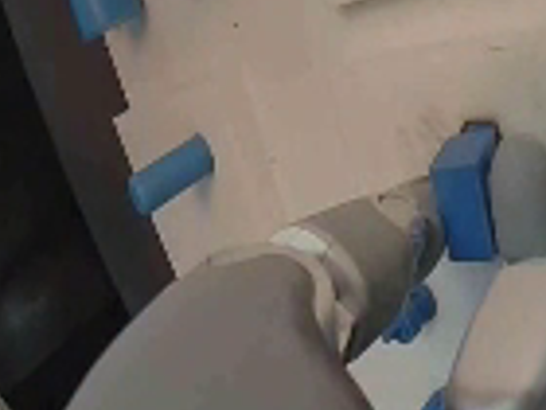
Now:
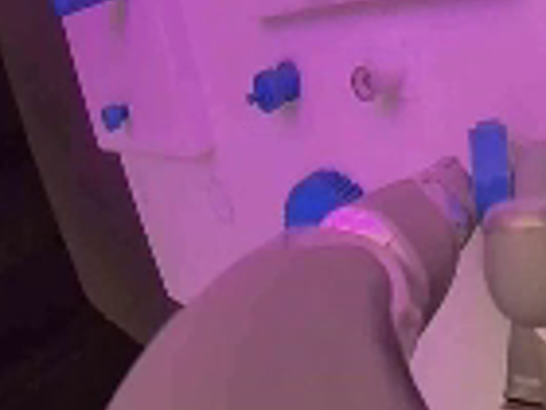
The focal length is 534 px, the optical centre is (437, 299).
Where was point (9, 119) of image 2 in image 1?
[66, 188]
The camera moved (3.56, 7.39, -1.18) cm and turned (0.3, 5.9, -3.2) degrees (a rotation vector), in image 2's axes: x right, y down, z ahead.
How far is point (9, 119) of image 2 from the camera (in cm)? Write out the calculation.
Match in image 1: (66, 188)
Lens distortion: too large to triangulate
Depth ≈ 85.6 cm
